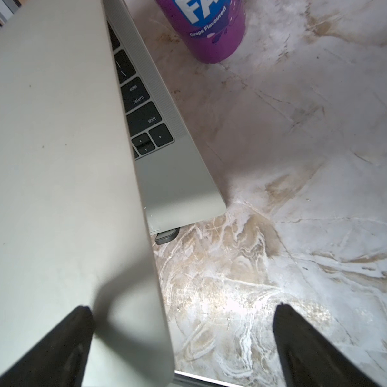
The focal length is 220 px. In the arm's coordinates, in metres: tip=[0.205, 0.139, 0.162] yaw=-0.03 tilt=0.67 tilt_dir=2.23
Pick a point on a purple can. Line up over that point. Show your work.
Purple can: at (209, 30)
Going straight down, the gripper lands at: (250, 249)
Gap right in the picture ~ -0.024 m
Gap up in the picture ~ 0.189 m
Picture right, in the arm's axes = (cos(yaw), sin(yaw)) = (cos(-0.03), sin(-0.03)) = (1.000, -0.030)
Picture up, in the arm's axes = (-sin(yaw), cos(yaw)) = (0.030, 1.000)
Move = gap right * picture right + gap up * picture up = -0.024 * (1.000, -0.030) + 0.189 * (0.030, 1.000) = (-0.018, 0.190) m
Target = tip + move = (0.205, 0.139) + (-0.018, 0.190) = (0.187, 0.329) m
Length of the move = sqrt((-0.018)**2 + 0.190**2) = 0.191 m
Lined up before the move (within 0.02 m)? 0.191 >= 0.02, so no
